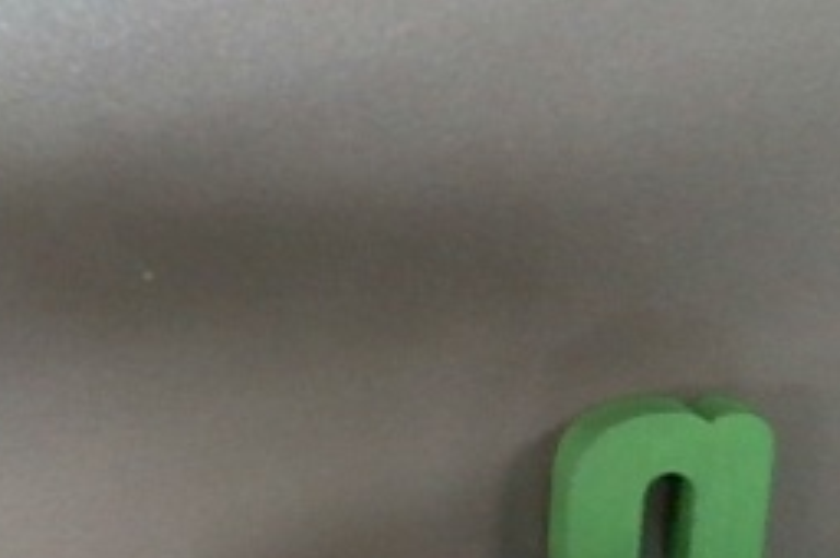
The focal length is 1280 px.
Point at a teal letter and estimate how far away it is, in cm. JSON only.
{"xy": [628, 444], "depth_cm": 14.4}
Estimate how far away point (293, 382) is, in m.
0.143
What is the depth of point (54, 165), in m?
0.135
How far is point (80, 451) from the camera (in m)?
0.143
